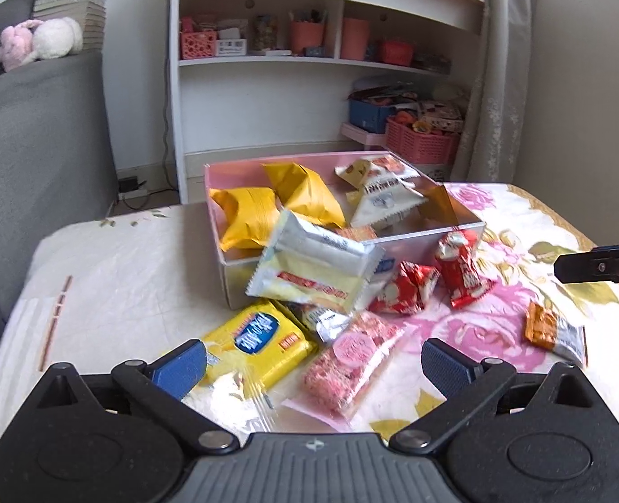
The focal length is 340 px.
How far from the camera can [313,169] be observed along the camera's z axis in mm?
417

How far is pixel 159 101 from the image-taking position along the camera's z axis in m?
0.936

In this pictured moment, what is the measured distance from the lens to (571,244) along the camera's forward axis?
1.238 ft

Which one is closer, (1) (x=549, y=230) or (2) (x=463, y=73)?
(1) (x=549, y=230)

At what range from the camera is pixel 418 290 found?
255mm

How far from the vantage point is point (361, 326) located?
21.7cm

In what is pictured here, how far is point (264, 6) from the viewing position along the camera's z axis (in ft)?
2.865

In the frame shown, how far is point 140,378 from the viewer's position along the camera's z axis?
0.081m

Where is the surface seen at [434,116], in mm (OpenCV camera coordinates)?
(382, -417, 919)

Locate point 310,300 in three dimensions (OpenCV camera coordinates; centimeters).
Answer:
(0.1, 3.5, 23.7)

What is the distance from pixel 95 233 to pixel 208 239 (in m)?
0.138

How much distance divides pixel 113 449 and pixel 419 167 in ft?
3.605

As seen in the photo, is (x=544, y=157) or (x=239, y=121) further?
(x=239, y=121)

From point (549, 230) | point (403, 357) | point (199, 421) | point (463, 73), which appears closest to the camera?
point (199, 421)

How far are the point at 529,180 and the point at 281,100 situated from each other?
91.0 centimetres

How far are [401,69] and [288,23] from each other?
407 mm

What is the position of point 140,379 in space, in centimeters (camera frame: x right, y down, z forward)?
(-4.7, 3.5, 8.0)

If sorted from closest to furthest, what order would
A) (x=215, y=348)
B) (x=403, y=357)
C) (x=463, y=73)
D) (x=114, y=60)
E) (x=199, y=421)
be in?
(x=199, y=421)
(x=215, y=348)
(x=403, y=357)
(x=114, y=60)
(x=463, y=73)

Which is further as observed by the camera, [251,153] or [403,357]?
[251,153]

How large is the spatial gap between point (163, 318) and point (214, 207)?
133 millimetres

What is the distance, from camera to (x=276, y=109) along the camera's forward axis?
1148 millimetres

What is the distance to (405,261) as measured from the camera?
279mm

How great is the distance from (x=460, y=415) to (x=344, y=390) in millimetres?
122
